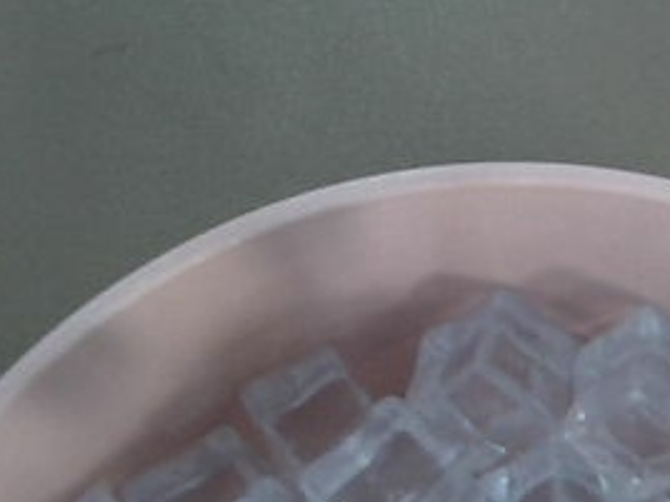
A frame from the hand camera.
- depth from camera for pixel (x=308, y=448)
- 20.5 centimetres
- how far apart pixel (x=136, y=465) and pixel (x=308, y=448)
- 3.1 centimetres
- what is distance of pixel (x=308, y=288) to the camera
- 19.0 centimetres
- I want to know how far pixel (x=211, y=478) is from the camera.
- 20.8 centimetres
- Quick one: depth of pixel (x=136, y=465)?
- 20.7 centimetres
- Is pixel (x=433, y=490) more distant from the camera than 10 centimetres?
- yes
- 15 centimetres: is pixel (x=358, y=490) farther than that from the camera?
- yes
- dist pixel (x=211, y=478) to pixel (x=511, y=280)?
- 6.5 centimetres
